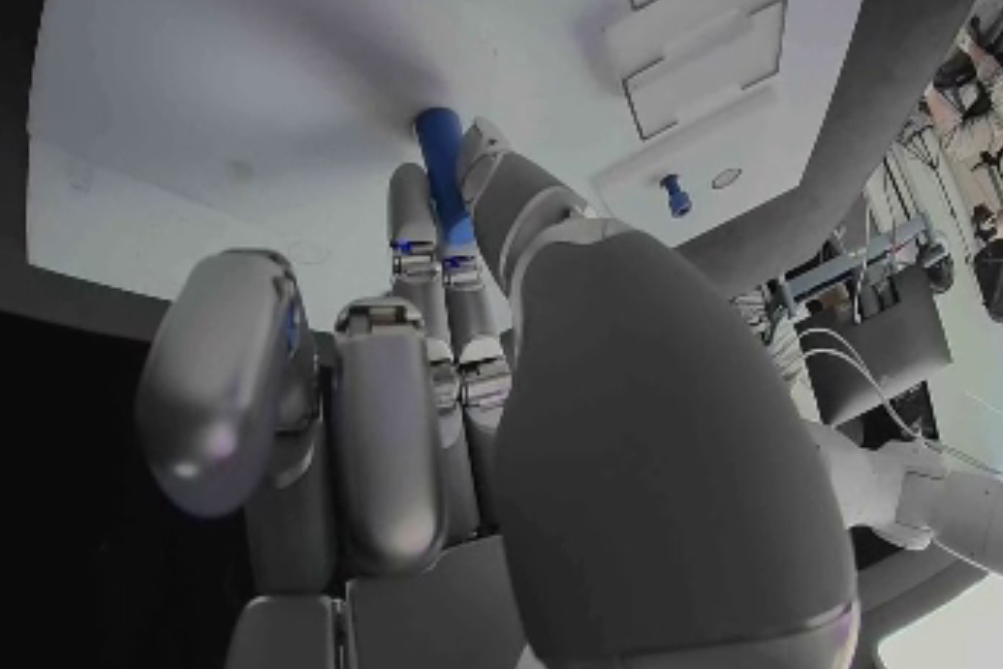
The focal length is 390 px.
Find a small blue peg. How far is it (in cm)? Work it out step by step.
Location: (440, 146)
Endpoints: (435, 108), (452, 250)
Size in pixels = √((452 - 435)² + (250 - 108)²) = 143 px
Physical size ≈ 4.6 cm
Distance from the camera = focal length · physical size / size in pixels = 390 · 4.6 / 143 = 12.5 cm
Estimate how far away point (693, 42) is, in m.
0.12
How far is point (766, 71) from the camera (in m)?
0.14
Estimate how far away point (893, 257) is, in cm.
116.6
